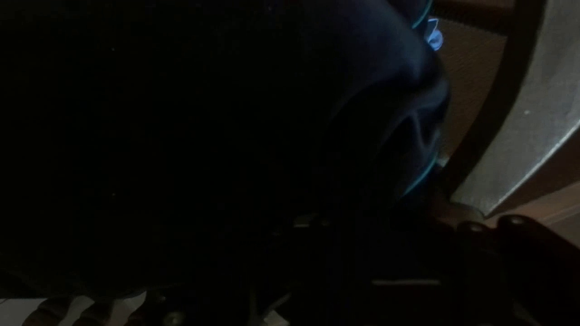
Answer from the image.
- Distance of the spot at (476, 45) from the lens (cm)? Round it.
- 71 cm
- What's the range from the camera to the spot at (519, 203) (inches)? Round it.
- 31 in
